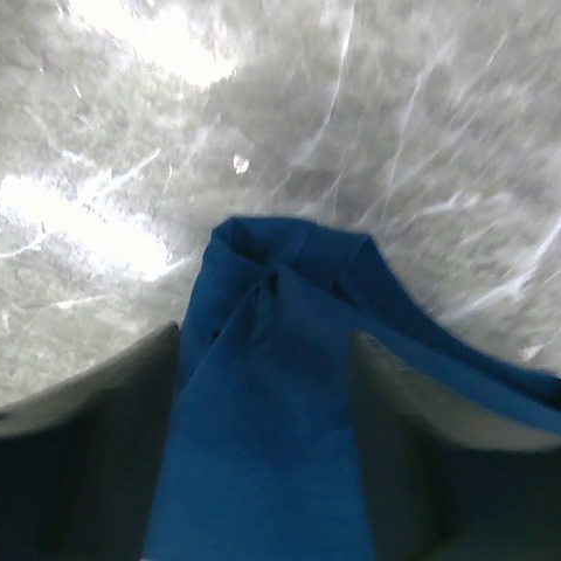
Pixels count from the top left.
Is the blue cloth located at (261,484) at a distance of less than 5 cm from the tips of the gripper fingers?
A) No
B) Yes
A
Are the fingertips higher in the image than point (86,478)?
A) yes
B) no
A
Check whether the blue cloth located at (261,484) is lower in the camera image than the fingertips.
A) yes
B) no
A
